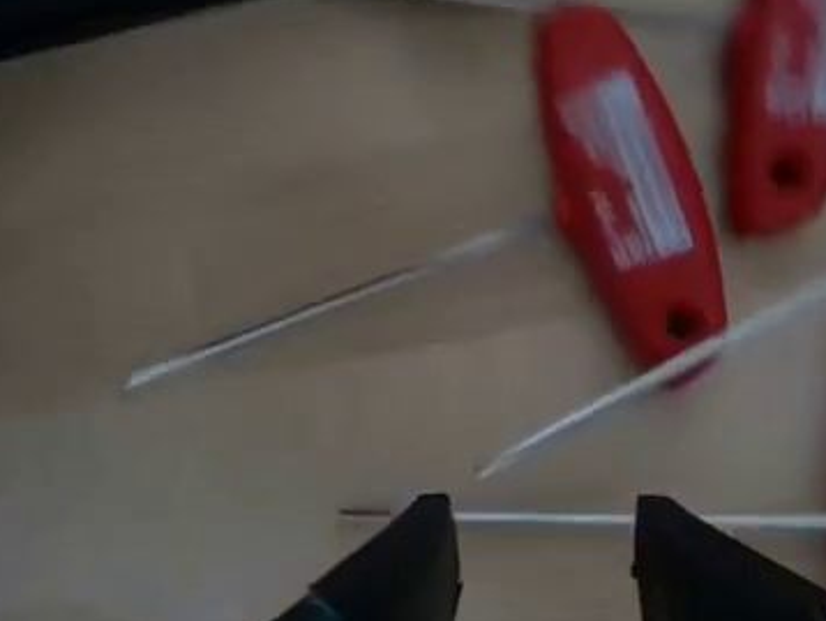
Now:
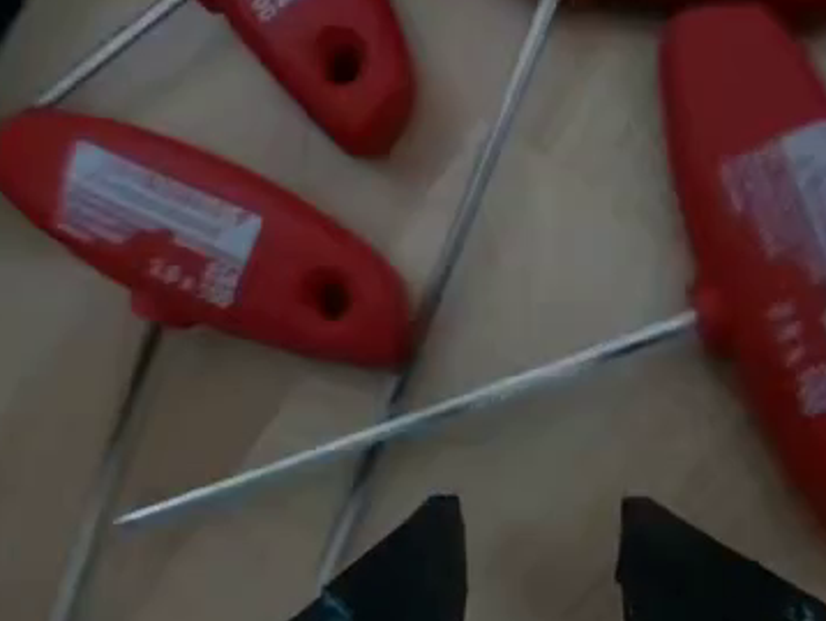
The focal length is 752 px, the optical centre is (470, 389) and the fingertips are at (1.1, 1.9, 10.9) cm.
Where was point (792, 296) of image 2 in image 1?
out of view
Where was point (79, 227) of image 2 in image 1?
[575, 125]
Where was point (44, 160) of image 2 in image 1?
[594, 60]
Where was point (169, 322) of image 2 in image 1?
[565, 234]
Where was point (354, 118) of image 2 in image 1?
[761, 211]
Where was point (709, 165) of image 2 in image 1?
out of view
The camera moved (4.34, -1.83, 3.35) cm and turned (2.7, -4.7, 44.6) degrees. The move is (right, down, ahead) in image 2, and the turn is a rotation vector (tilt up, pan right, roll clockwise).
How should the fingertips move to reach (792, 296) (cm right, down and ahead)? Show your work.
In image 1: out of view, so can't triangulate
Depth by eye ≈ 9.4 cm
Right of the camera = (x − centre x) × depth ÷ focal length = (792 − 470) × 9.4 ÷ 752 = 4.0 cm
Down from the camera = (y − centre y) × depth ÷ focal length = (296 − 389) × 9.4 ÷ 752 = -1.2 cm
Offset = (right, down, depth) − fingertips = (4.0, -1.2, 9.4) − (1.1, 1.9, 10.9) = (2.9, -3.1, -1.5) cm
Between the fingers? no
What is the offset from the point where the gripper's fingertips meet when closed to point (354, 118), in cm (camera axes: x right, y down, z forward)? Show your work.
In image 1: (761, 211)
Lens distortion: small
Without the rotation = (761, 211) rotated by (-2.7, 4.7, -44.6) degrees = (622, 64)
Parallax in x = 622 − 354 = 268 px
Pixels from centre = 622 − 470 = 152 px
Depth = (focal length × move right − pixels from centre × move ahead) ÷ parallax = (752 × 4.34 − 152 × 3.35) ÷ 268 = (3263.68 − 509.2) ÷ 268 = 2754.48 ÷ 268 = 10.3 cm
Right of the camera = (x − centre x) × depth ÷ focal length = (354 − 470) × 10.3 ÷ 752 = -1.6 cm
Down from the camera = (y − centre y) × depth ÷ focal length = (118 − 389) × 10.3 ÷ 752 = -3.7 cm
Offset = (right, down, depth) − fingertips = (-1.6, -3.7, 10.3) − (1.1, 1.9, 10.9) = (-2.7, -5.6, -0.6) cm
Between the fingers? no
